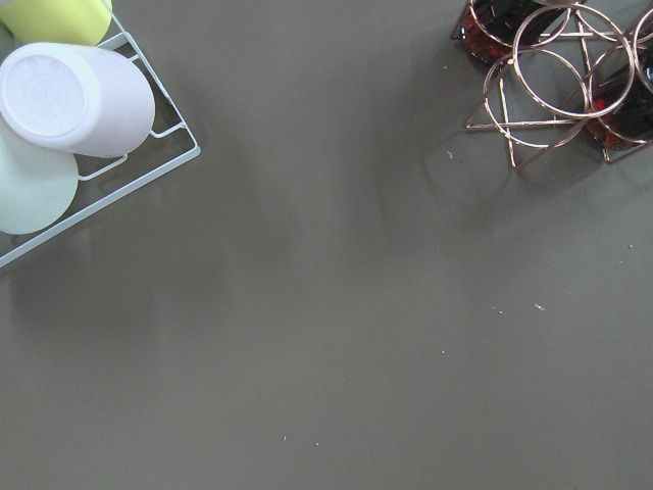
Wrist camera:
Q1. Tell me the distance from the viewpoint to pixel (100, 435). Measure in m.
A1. 0.383 meters

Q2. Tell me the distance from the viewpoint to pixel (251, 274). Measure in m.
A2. 0.408 meters

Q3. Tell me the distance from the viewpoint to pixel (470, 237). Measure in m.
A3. 0.420 meters

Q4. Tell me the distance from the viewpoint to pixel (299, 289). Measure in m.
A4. 0.408 meters

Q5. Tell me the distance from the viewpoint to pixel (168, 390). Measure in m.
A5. 0.391 meters

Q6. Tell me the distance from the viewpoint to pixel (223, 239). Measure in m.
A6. 0.412 meters

